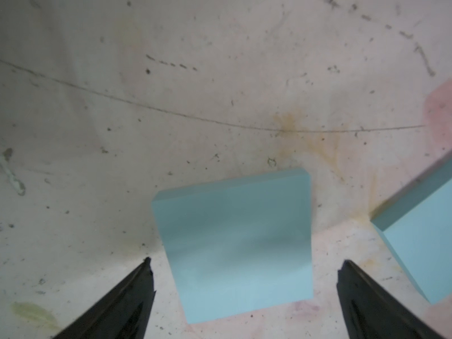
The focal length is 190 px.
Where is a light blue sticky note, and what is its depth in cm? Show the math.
Location: (234, 226)
Edges: (167, 258), (310, 234)
Apparent size = √((310 − 167)² + (258 − 234)²) = 145 px
Physical size ≈ 7.6 cm
Distance = focal length × physical size ÷ apparent size = 190 × 7.6 ÷ 145 = 10.0 cm
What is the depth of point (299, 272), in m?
0.110
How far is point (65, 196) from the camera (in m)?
0.094
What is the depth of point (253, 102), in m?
0.091
